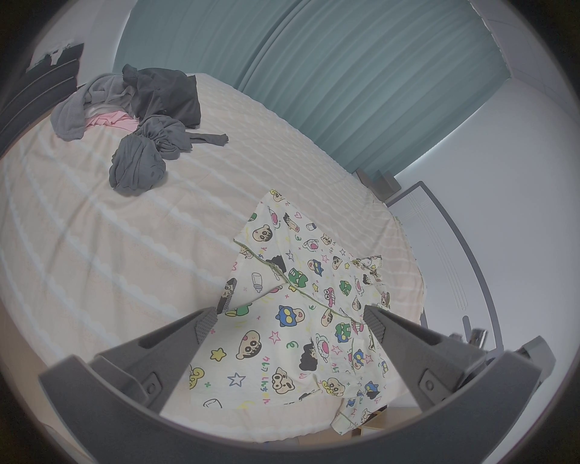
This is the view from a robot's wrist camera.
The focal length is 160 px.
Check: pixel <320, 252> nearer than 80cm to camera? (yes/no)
Yes.

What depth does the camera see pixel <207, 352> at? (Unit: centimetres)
Around 16.8cm.

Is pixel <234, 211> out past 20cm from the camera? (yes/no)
Yes.

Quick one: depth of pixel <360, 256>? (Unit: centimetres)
Around 57.7cm.

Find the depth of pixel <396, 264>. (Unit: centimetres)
Around 68.1cm.

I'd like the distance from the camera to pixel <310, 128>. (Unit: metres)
Around 1.241m.

